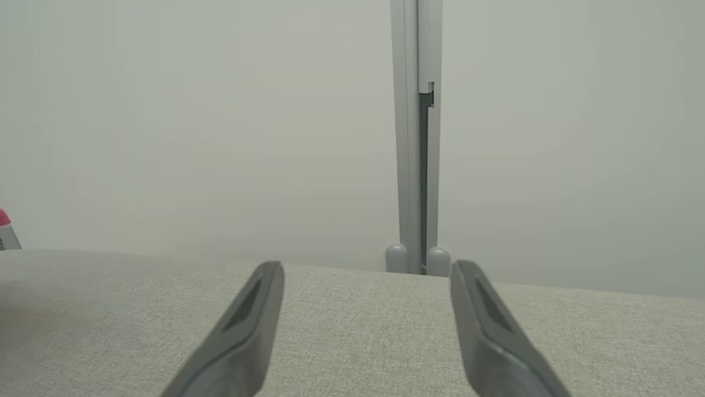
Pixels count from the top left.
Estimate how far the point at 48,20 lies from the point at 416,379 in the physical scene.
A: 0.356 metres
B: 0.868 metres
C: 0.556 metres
B
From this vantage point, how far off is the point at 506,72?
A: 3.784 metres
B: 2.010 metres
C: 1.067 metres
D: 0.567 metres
D
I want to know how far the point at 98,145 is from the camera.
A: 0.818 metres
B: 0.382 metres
A
